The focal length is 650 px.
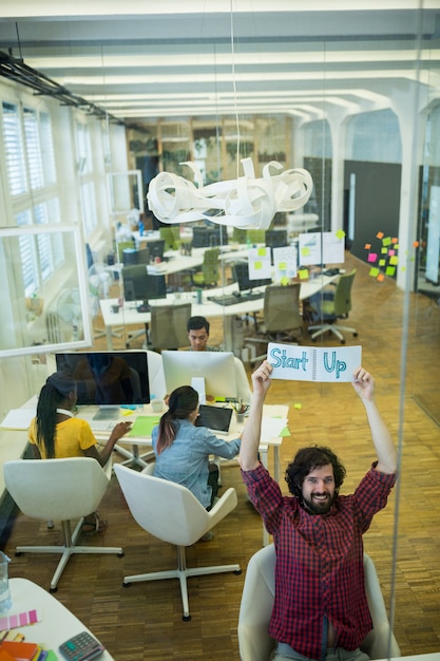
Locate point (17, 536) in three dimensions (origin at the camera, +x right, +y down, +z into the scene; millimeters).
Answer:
(-1324, 1349, 4266)

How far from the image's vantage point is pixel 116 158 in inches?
244

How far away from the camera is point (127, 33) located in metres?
5.45

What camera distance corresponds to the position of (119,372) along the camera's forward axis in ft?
13.7

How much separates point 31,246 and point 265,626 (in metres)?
3.43

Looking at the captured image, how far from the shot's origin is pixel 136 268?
650 cm

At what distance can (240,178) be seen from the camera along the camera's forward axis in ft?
10.7

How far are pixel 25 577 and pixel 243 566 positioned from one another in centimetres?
129

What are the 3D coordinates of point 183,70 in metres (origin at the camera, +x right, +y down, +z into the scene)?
(-0.33, -2.31, 5.80)

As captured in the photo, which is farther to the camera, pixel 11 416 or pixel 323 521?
pixel 11 416

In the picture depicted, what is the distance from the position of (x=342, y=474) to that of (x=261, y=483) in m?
0.40

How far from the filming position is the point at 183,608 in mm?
3482

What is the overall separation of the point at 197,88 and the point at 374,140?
5.68ft

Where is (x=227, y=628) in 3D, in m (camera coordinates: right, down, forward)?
(0.04, 1.53, 3.34)

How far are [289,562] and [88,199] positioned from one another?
14.8ft

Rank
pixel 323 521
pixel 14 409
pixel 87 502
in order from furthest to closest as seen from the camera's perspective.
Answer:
pixel 14 409, pixel 87 502, pixel 323 521

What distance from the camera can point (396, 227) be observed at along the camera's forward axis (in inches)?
250

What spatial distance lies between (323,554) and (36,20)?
425 centimetres

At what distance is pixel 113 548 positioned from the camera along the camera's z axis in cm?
400

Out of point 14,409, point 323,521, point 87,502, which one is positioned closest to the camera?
point 323,521

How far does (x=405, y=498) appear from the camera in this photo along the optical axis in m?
4.40

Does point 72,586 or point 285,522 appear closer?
point 285,522
